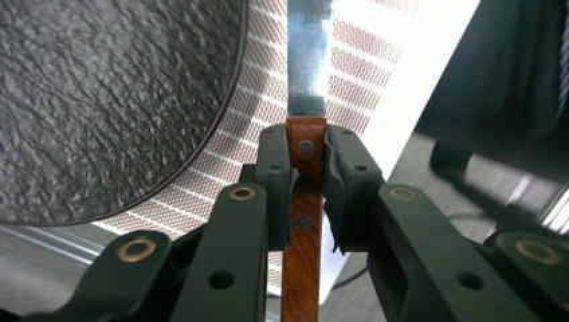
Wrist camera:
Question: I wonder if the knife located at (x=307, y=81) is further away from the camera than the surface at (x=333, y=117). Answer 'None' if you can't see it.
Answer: No

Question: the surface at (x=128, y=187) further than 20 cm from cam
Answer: No

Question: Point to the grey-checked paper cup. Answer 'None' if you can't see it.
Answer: None

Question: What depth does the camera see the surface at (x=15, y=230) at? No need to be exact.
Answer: About 17 cm

